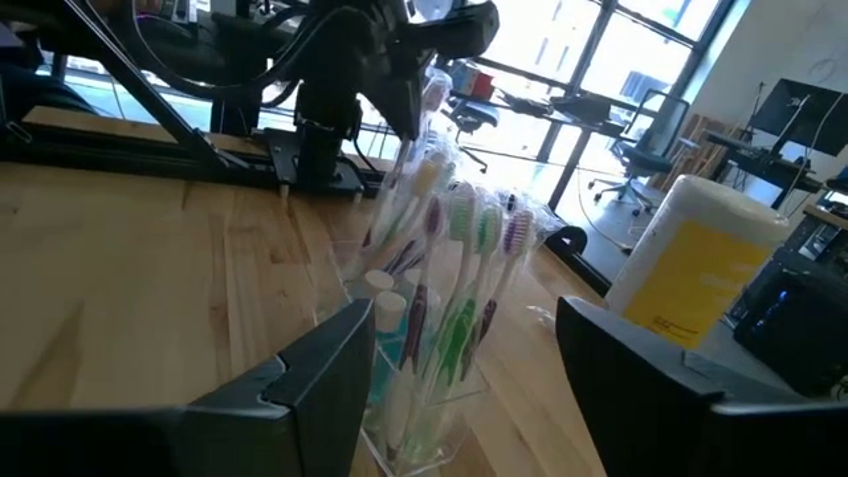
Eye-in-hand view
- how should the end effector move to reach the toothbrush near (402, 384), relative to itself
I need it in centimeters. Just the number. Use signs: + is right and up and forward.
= [-3.1, -13.4, 13.5]
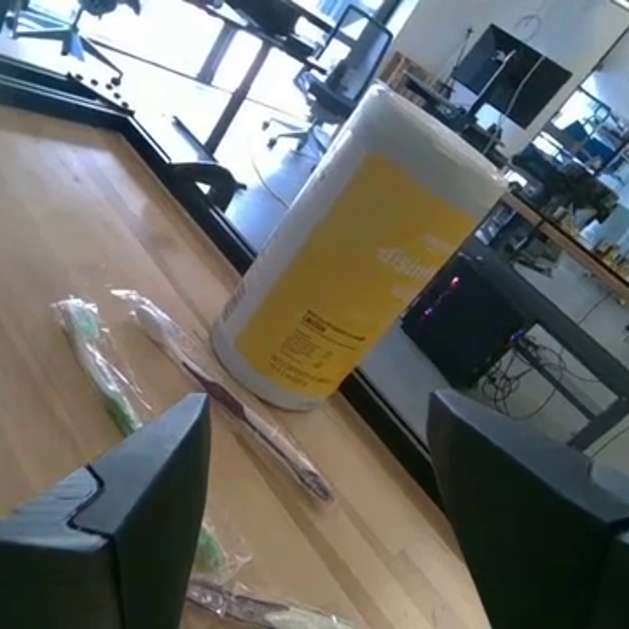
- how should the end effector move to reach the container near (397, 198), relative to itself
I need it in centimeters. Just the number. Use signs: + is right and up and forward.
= [6.1, 0.2, 24.3]
